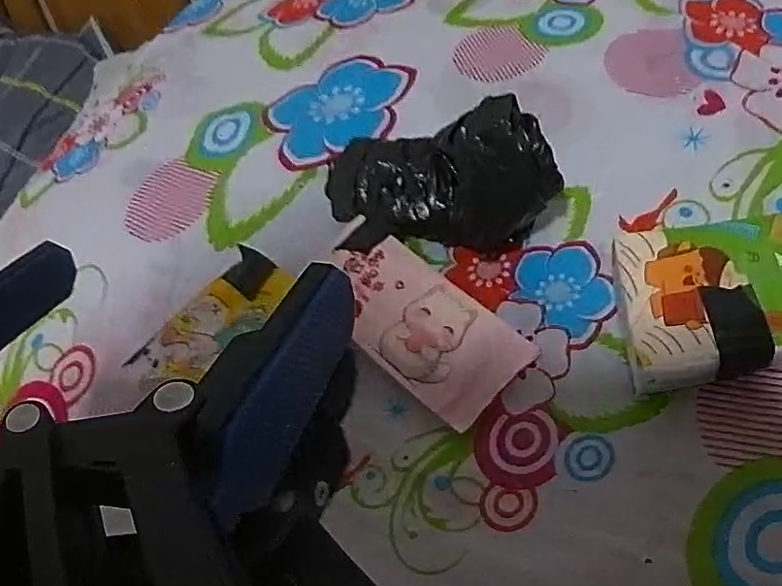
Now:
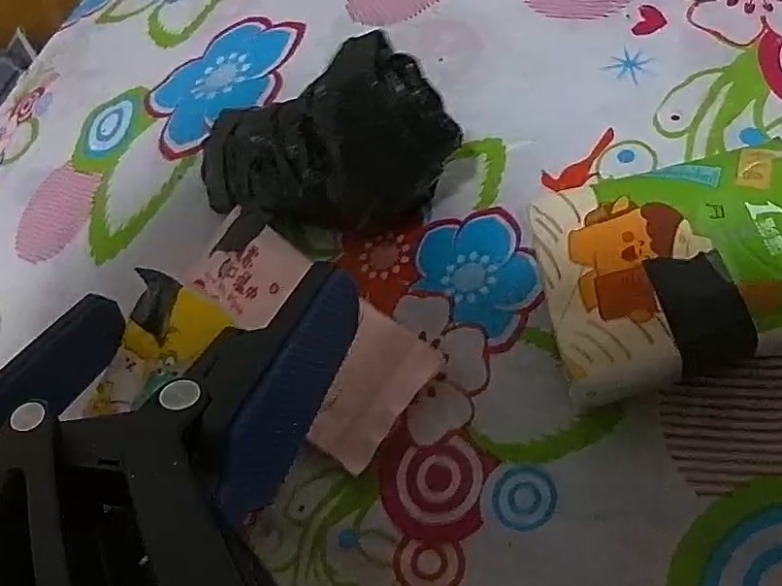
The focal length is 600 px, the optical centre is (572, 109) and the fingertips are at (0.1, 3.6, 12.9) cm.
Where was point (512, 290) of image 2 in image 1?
[591, 305]
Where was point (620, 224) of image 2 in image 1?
[683, 259]
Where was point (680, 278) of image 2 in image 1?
[723, 302]
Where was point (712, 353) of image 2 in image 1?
[739, 363]
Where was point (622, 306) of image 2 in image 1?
[680, 317]
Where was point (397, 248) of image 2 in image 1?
[499, 265]
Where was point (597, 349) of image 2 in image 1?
[660, 345]
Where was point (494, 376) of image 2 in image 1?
[573, 367]
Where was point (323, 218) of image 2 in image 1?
[440, 235]
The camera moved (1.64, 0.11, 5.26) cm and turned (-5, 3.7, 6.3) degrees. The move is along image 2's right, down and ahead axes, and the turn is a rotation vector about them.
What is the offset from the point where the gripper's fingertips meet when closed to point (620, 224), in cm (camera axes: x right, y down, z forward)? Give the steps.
Match in image 1: (683, 259)
Lens distortion: too large to triangulate
Depth: about 13.9 cm
Right of the camera = (x - centre x) * depth / focal length = (620 - 572) * 13.9 / 600 = 1.1 cm
Down from the camera = (y - centre y) * depth / focal length = (224 - 109) * 13.9 / 600 = 2.7 cm
From the fingertips = (right, down, depth) - fingertips = (1.1, 2.7, 13.9) - (0.1, 3.6, 12.9) = (1.0, -0.9, 1.0) cm
If I closed now, would that point be between the fingertips? maybe
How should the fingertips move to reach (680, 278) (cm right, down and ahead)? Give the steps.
Match in image 1: (723, 302)
Lens distortion: too large to triangulate
Depth: about 12.8 cm
Right of the camera: about 2.4 cm
Down from the camera: about 3.8 cm
From the fingertips = (right, down, depth) - fingertips = (2.4, 3.8, 12.8) - (0.1, 3.6, 12.9) = (2.3, 0.2, -0.1) cm
If I closed now, would that point be between the fingertips? maybe
